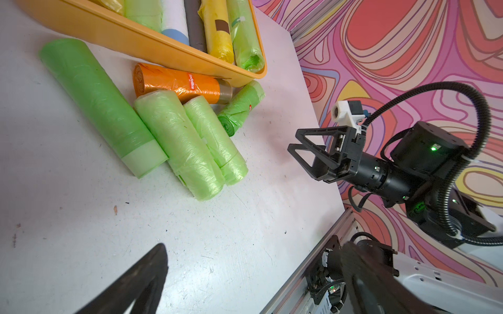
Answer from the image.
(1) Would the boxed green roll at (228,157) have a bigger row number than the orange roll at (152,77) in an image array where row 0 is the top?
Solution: Yes
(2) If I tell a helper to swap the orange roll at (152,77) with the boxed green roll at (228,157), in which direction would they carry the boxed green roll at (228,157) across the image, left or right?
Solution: Left
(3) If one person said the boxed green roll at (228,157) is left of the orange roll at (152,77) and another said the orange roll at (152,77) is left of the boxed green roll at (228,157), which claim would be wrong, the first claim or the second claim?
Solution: The first claim
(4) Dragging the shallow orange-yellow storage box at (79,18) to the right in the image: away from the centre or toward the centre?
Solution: Toward the centre
